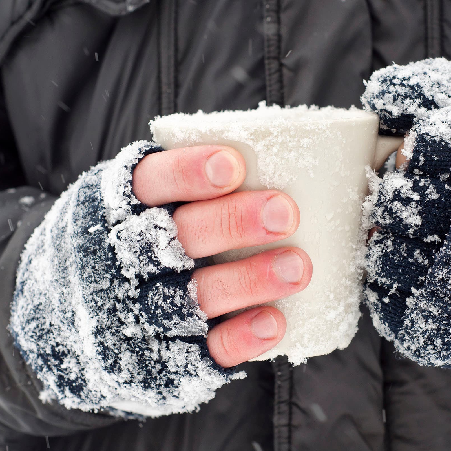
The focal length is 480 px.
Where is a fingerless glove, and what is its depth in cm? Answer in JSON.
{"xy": [113, 302], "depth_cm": 17.8}
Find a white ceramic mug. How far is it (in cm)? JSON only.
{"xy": [319, 196], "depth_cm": 16.5}
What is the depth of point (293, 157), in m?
0.16
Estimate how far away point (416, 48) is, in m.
0.26
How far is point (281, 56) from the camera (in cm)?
25.6
